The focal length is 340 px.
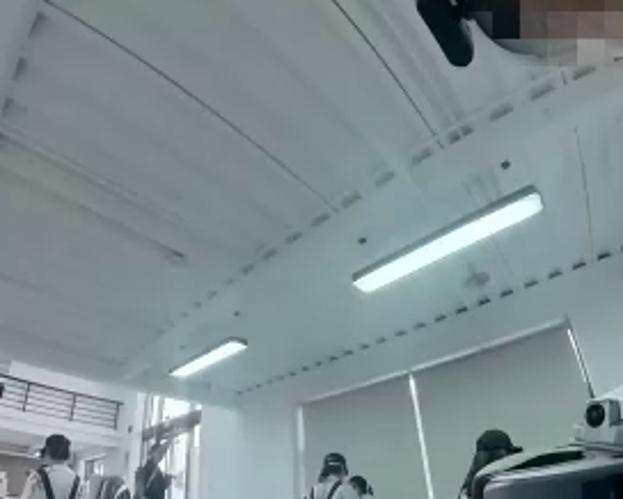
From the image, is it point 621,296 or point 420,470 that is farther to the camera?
point 420,470

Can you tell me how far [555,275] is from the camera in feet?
9.08

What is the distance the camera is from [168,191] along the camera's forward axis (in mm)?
1961

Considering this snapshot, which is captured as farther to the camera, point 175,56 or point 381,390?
point 381,390

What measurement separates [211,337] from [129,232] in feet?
5.27

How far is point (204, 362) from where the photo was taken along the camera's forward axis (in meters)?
2.90

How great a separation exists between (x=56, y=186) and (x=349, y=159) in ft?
5.50

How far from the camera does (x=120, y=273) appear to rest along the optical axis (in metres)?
2.50

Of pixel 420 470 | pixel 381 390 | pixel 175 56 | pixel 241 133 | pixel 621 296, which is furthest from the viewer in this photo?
pixel 381 390

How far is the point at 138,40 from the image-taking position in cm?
132.9

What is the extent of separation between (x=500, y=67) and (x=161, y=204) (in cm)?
191.5

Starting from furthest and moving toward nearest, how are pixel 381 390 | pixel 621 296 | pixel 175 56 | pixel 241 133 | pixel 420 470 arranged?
pixel 381 390
pixel 420 470
pixel 621 296
pixel 241 133
pixel 175 56

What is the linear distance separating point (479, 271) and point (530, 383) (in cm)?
120.2

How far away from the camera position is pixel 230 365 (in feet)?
13.19

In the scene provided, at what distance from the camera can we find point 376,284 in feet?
6.93

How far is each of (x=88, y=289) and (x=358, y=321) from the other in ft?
8.06

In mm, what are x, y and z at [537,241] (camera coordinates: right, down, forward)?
(1707, -132, 2393)

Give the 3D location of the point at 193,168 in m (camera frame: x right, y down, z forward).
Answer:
(-0.628, -0.452, 1.863)

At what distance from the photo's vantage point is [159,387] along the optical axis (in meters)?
4.10

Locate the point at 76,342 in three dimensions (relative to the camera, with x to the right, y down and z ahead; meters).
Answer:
(-2.630, 0.905, 3.348)

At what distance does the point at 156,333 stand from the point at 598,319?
164.46 inches

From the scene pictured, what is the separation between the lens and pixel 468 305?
3.14m
